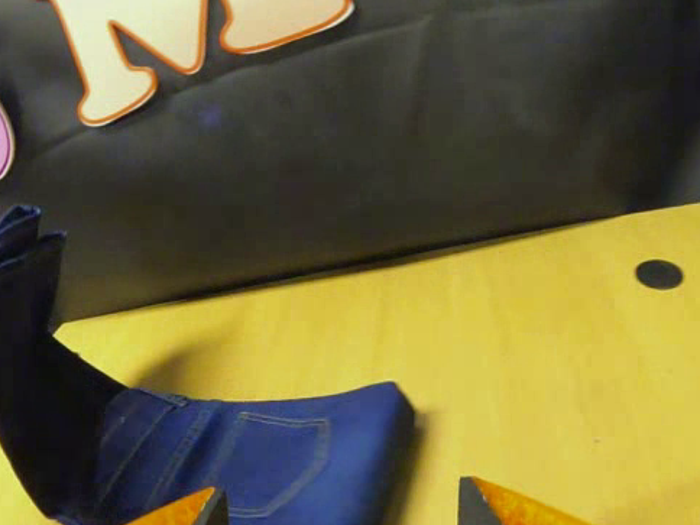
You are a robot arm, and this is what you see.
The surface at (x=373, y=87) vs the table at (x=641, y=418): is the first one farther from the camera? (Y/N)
Y
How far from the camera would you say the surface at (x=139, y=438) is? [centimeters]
39.4 cm
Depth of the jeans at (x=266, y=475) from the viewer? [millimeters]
327 mm
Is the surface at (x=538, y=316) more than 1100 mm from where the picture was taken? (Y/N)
N
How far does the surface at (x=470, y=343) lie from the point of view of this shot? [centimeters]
45.2 cm
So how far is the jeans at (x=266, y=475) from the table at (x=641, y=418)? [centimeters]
30.5 cm
